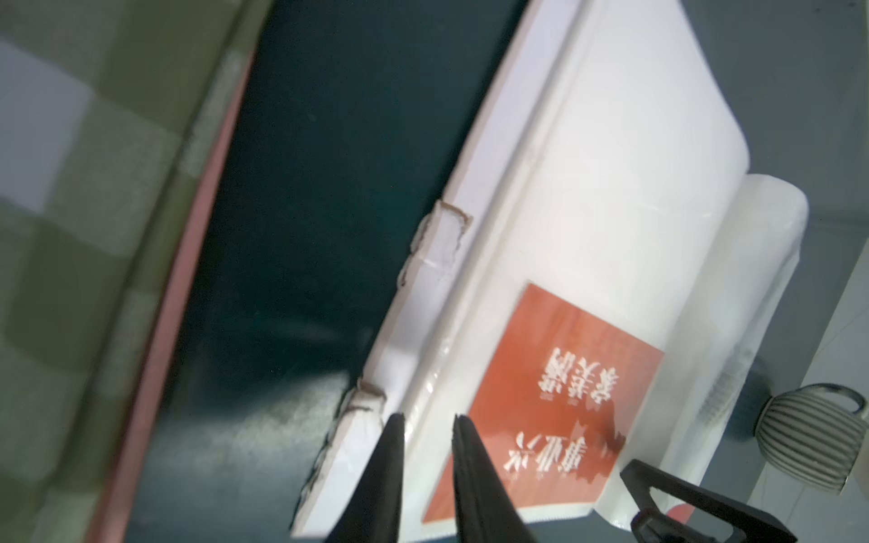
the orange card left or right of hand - right
